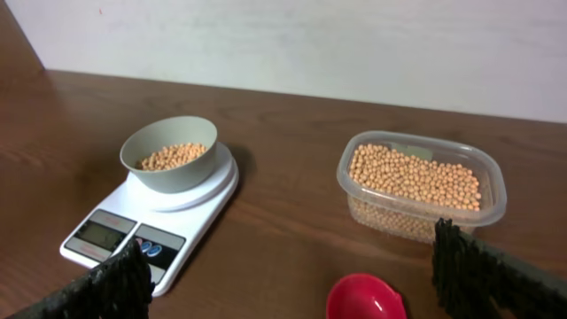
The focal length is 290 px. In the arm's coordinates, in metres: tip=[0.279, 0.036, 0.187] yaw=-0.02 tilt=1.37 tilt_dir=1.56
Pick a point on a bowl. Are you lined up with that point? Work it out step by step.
Bowl: pixel (182, 129)
Where the gripper would land if lowered straight down: below the picture
Offset right in the picture ≈ -0.148 m
Offset up in the picture ≈ 0.299 m
Picture right, in the arm's axes = (cos(yaw), sin(yaw)) = (cos(-0.02), sin(-0.02)) = (1.000, -0.020)
Picture up, in the arm's axes = (-sin(yaw), cos(yaw)) = (0.020, 1.000)
Move = offset right × picture right + offset up × picture up = -0.148 × (1.000, -0.020) + 0.299 × (0.020, 1.000) = (-0.142, 0.302) m
Goal = tip + move = (0.279, 0.036) + (-0.142, 0.302) = (0.137, 0.338) m
Distance to move = √((-0.142)² + 0.302²) = 0.334 m
Lined up (within 0.02 m)? 0.334 ≥ 0.02, so no
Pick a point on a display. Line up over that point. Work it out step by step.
Display: pixel (97, 234)
Where the gripper would land if lowered straight down: below the picture
Offset right in the picture ≈ -0.226 m
Offset up in the picture ≈ 0.162 m
Picture right, in the arm's axes = (cos(yaw), sin(yaw)) = (cos(-0.02), sin(-0.02)) = (1.000, -0.020)
Picture up, in the arm's axes = (-sin(yaw), cos(yaw)) = (0.020, 1.000)
Move = offset right × picture right + offset up × picture up = -0.226 × (1.000, -0.020) + 0.162 × (0.020, 1.000) = (-0.223, 0.167) m
Goal = tip + move = (0.279, 0.036) + (-0.223, 0.167) = (0.056, 0.203) m
Distance to move = √((-0.223)² + 0.167²) = 0.279 m
Lined up before moving (within 0.02 m)? 0.279 ≥ 0.02, so no
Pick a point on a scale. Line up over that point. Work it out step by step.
Scale: pixel (166, 220)
Where the gripper would land if lowered straight down: below the picture
Offset right in the picture ≈ -0.146 m
Offset up in the picture ≈ 0.175 m
Picture right, in the arm's axes = (cos(yaw), sin(yaw)) = (cos(-0.02), sin(-0.02)) = (1.000, -0.020)
Picture up, in the arm's axes = (-sin(yaw), cos(yaw)) = (0.020, 1.000)
Move = offset right × picture right + offset up × picture up = -0.146 × (1.000, -0.020) + 0.175 × (0.020, 1.000) = (-0.142, 0.178) m
Goal = tip + move = (0.279, 0.036) + (-0.142, 0.178) = (0.137, 0.214) m
Distance to move = √((-0.142)² + 0.178²) = 0.228 m
Lined up before moving (within 0.02 m)? 0.228 ≥ 0.02, so no
